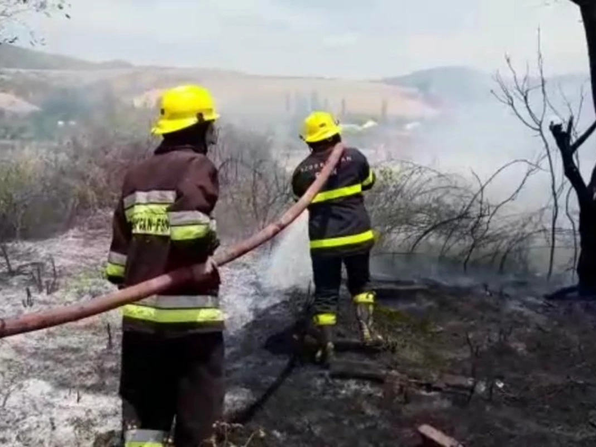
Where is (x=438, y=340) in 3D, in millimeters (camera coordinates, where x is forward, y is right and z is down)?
(5990, 979, 817)

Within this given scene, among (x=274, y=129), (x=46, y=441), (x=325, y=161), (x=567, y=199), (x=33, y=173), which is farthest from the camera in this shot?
(x=274, y=129)

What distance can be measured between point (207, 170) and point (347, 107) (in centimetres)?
1217

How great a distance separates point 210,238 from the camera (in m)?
3.47

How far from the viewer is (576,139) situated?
7.50 metres

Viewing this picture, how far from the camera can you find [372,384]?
5072 millimetres

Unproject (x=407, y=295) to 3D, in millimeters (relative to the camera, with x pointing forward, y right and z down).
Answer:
(6885, 879, 576)

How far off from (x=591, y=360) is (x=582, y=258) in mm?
1678

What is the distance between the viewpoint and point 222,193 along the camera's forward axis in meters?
9.99

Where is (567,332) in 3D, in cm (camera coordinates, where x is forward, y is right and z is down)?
(621, 195, 79)

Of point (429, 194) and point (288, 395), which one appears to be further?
point (429, 194)

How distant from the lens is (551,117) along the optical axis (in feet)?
28.7

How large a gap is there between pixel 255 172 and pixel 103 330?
3.67m

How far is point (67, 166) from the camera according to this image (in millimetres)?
10745

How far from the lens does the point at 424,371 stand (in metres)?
5.36

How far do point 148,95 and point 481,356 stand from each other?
1064cm

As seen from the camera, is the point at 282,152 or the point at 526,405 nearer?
the point at 526,405

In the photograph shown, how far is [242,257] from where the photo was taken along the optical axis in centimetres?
848

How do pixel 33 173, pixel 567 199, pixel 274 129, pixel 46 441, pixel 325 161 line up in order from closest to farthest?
pixel 46 441
pixel 325 161
pixel 567 199
pixel 33 173
pixel 274 129

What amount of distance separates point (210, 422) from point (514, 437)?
1635 millimetres

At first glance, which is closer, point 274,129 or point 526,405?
point 526,405

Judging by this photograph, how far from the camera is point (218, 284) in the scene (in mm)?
3719

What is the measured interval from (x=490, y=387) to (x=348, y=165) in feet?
5.85
